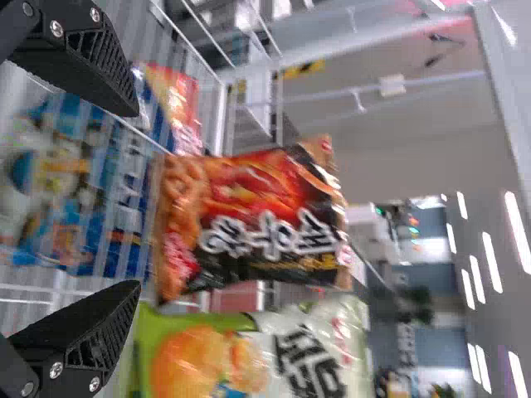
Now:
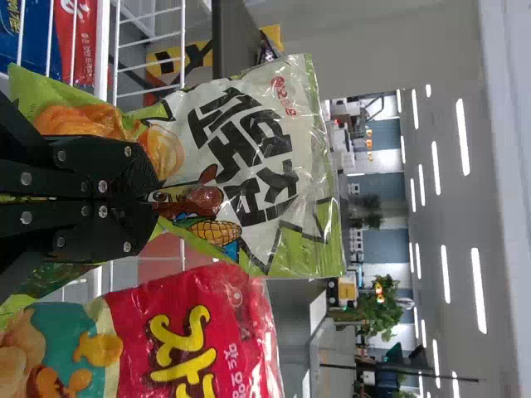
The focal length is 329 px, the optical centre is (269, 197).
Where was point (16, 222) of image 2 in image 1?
on the gripper
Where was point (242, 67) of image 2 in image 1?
hidden
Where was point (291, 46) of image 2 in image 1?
[338, 157]
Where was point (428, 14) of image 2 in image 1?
[469, 132]
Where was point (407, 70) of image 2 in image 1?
[452, 176]
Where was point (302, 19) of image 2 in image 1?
[348, 136]
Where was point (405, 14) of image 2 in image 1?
[447, 132]
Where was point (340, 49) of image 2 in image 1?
[385, 160]
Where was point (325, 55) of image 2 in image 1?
[370, 164]
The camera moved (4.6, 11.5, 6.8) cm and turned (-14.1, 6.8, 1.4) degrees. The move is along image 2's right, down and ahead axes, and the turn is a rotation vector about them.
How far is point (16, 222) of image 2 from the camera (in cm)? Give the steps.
Same point in image 1: it moves with the camera, so can't triangulate
Estimated depth ≈ 9.4 cm
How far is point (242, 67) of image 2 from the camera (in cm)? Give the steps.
Same point in image 1: hidden, so can't triangulate
Estimated depth ≈ 125.5 cm
